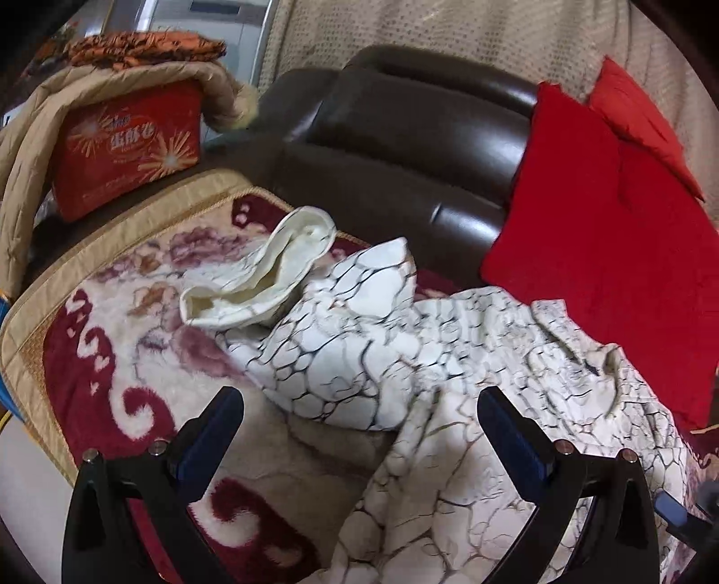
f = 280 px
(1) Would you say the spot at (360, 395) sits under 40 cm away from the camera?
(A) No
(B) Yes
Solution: B
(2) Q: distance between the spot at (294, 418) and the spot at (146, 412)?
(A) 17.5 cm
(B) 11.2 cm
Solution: B
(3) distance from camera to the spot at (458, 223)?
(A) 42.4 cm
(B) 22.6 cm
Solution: A
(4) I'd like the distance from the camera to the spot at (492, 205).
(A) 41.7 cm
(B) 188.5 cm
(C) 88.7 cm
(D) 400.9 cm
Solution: A
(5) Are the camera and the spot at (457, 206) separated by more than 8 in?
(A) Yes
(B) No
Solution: A
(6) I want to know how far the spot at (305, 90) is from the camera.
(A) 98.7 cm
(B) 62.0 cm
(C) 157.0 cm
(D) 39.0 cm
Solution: B
